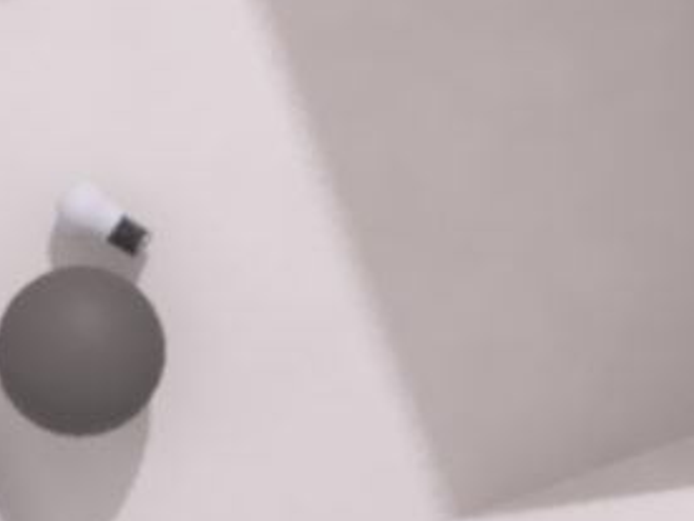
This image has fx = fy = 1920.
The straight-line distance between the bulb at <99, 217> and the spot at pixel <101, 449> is 8.1 cm.
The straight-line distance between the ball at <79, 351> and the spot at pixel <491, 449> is 14.6 cm.
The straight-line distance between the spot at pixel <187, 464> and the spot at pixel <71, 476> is 4.1 cm.
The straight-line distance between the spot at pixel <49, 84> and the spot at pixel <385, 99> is 11.7 cm.
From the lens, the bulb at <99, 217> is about 64.1 cm away.
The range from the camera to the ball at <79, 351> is 60.2 cm.
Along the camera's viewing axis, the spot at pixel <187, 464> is 65.7 cm out.
